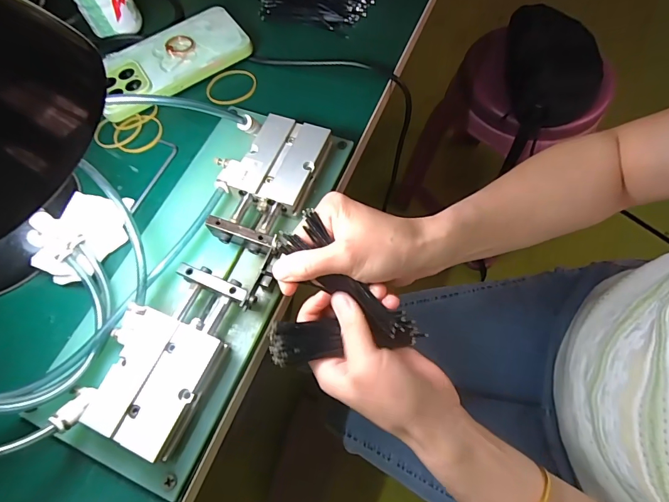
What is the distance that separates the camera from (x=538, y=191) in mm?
301

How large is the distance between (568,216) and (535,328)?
20.2 cm

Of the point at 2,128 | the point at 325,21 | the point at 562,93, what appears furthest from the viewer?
the point at 562,93

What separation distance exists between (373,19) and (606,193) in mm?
282

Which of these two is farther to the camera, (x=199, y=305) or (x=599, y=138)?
(x=599, y=138)

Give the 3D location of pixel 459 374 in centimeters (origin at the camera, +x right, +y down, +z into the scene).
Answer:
(16.5, 16.4, 51.4)

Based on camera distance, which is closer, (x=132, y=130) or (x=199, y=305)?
(x=199, y=305)

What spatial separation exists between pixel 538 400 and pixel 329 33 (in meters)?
0.49

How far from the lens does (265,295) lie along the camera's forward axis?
0.898ft

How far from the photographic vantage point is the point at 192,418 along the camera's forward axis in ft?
0.79

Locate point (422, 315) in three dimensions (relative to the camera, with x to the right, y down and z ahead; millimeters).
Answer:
(113, 84, 501)

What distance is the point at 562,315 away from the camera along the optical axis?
457 millimetres

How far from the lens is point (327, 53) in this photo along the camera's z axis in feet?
1.25

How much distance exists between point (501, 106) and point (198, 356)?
0.68 metres

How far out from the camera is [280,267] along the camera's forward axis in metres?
0.26

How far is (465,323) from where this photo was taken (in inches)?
19.43

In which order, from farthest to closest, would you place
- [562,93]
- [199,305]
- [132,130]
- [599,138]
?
[562,93] > [132,130] > [599,138] > [199,305]

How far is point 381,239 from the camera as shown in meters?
0.25

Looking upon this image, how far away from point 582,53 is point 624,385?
0.67 meters

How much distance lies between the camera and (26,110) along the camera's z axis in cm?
14.7

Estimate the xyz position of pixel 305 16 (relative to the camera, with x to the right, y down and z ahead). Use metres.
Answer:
(-0.030, -0.244, 0.405)

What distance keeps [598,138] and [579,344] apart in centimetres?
19.2

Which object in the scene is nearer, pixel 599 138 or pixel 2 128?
pixel 2 128
